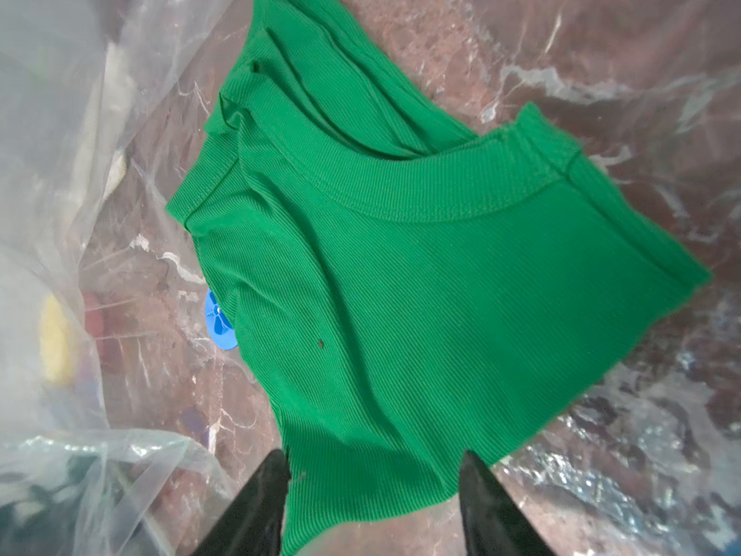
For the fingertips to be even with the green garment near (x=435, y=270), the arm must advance 6.8 centimeters.
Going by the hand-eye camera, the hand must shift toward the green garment up.
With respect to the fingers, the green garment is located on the right.
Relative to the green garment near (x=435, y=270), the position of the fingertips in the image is lower.
